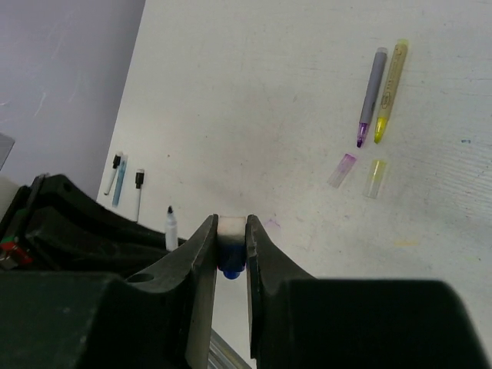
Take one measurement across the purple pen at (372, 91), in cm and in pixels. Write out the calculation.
Real size: about 10.7 cm
Opposite edges: (358, 147), (383, 48)
Size in pixels = sqrt((383 - 358)^2 + (147 - 48)^2) = 102 px
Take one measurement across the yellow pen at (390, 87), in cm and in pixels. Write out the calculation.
Real size: about 11.0 cm
Opposite edges: (376, 142), (403, 39)
Size in pixels = sqrt((403 - 376)^2 + (142 - 39)^2) = 106 px
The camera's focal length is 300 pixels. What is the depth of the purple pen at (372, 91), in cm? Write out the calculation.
Distance from the camera = focal length * real size / size in pixels = 300 * 10.7 / 102 = 31.5 cm
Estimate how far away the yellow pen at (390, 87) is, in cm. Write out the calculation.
Distance from the camera = focal length * real size / size in pixels = 300 * 11.0 / 106 = 31.1 cm
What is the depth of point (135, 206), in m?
0.625
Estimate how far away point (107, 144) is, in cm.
78.8
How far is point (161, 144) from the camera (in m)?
0.585
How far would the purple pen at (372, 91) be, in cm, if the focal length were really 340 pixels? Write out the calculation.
Distance from the camera = focal length * real size / size in pixels = 340 * 10.7 / 102 = 35.7 cm
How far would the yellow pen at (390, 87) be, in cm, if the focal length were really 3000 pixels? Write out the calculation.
Distance from the camera = focal length * real size / size in pixels = 3000 * 11.0 / 106 = 311.3 cm
